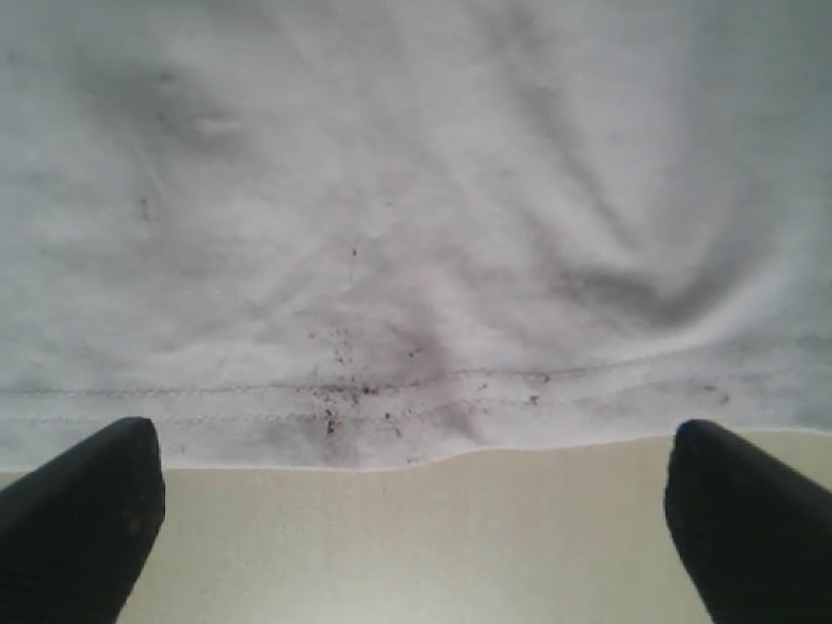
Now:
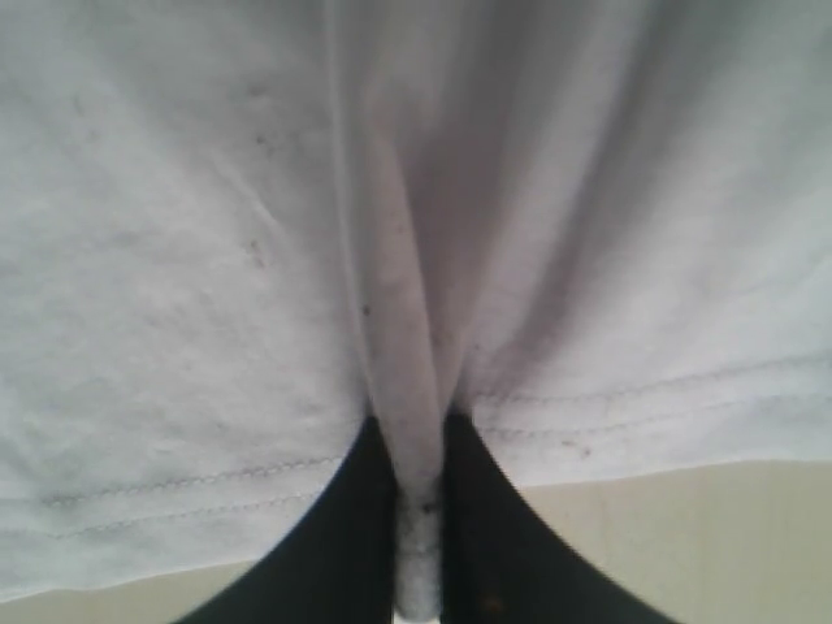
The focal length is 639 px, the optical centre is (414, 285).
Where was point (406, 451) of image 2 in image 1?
moved
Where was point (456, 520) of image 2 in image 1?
on the gripper
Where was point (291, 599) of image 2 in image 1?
on the gripper
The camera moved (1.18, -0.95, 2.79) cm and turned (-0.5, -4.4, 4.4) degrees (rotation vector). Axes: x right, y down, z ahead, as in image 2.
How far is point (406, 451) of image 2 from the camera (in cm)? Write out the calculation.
Match in image 1: it moved, so can't triangulate
Estimated depth ≈ 10.1 cm
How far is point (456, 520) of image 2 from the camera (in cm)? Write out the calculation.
Match in image 1: it moves with the camera, so can't triangulate
Estimated depth ≈ 8.4 cm
